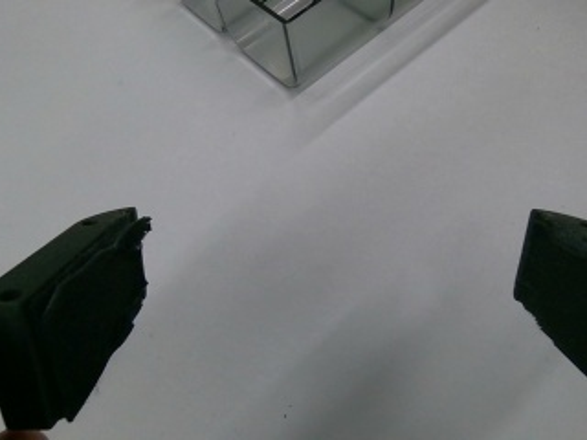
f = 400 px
- point (290, 160) vs point (270, 345) depth delta: 33 mm
- point (193, 248) vs point (409, 351) nearer camera: point (409, 351)
- camera range to point (518, 319): 138 mm
- sensor-to-point (354, 343) distance: 143 mm
